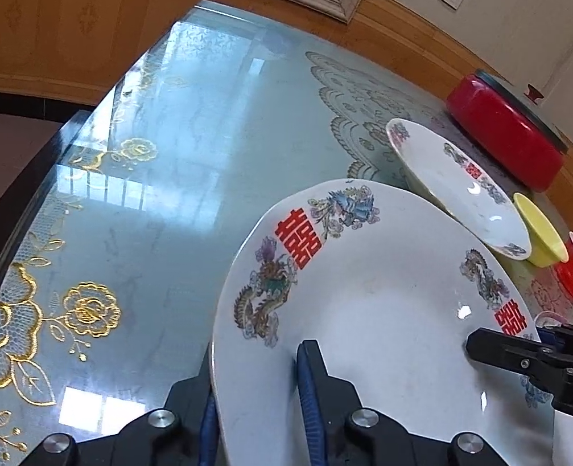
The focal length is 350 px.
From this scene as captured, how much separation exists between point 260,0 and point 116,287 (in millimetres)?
1329

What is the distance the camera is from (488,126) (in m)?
0.610

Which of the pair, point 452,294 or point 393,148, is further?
point 393,148

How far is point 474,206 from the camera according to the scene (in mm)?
369

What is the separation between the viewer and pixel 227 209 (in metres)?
0.213

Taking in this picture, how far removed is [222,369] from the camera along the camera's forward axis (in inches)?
3.54

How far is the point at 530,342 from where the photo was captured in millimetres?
148

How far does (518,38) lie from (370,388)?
179.0 centimetres

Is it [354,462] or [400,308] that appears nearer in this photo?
[354,462]

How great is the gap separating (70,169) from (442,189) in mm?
356

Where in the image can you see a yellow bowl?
(540, 228)

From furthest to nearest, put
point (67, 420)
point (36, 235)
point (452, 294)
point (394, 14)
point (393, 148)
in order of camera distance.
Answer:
point (394, 14) → point (393, 148) → point (452, 294) → point (36, 235) → point (67, 420)

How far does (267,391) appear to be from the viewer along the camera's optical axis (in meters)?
0.099

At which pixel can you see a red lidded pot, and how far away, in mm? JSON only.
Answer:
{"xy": [503, 134], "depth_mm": 594}

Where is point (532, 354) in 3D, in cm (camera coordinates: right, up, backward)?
(12.9, -5.9, -13.9)

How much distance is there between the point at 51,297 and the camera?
129 mm

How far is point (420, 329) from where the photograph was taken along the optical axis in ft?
0.548

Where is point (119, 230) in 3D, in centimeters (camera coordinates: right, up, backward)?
(-8.8, 0.2, -17.0)

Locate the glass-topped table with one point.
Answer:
[161,225]

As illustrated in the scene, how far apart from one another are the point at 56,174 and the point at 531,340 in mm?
287
